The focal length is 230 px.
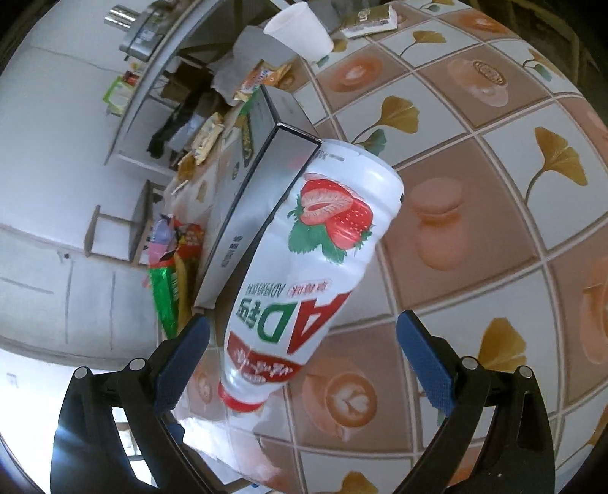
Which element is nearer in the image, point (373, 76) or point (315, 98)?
point (373, 76)

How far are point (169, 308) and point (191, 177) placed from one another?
1.075 feet

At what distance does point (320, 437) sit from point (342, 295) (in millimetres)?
121

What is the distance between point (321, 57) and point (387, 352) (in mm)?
360

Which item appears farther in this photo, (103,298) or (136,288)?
(136,288)

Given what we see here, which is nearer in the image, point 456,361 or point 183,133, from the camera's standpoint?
point 456,361

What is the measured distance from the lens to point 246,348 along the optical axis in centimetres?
12.4

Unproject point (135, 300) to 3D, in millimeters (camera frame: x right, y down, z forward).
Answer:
(-1342, 404, 1513)

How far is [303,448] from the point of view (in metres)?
0.141

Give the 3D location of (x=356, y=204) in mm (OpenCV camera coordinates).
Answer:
(26, -21, 105)

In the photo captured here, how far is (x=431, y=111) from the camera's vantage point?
0.459 feet

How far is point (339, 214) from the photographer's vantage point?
106mm

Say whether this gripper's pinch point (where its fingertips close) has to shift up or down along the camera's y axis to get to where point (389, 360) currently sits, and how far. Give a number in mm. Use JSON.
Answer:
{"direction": "down", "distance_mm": 32}

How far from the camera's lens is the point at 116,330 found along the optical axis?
1.316 metres

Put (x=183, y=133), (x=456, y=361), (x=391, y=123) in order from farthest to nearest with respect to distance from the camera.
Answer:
1. (x=183, y=133)
2. (x=391, y=123)
3. (x=456, y=361)

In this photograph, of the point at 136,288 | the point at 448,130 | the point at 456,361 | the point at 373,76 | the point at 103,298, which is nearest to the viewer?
the point at 456,361

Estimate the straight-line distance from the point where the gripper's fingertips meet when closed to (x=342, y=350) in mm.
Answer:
46

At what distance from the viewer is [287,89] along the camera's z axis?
0.909ft

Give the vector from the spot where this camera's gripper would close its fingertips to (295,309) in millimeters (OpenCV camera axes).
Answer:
(-4, -7, -14)

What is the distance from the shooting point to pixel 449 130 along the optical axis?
0.423 feet

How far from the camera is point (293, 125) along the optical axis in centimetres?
9.5

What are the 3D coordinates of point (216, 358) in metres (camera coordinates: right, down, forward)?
(-0.096, 0.122, 0.234)

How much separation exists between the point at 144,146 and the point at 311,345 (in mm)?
1619

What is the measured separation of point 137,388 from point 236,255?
0.115 metres

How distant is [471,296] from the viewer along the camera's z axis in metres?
0.105

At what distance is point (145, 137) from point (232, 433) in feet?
5.464

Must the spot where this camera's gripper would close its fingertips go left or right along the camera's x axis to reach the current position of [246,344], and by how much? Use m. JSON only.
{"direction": "left", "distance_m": 0.033}
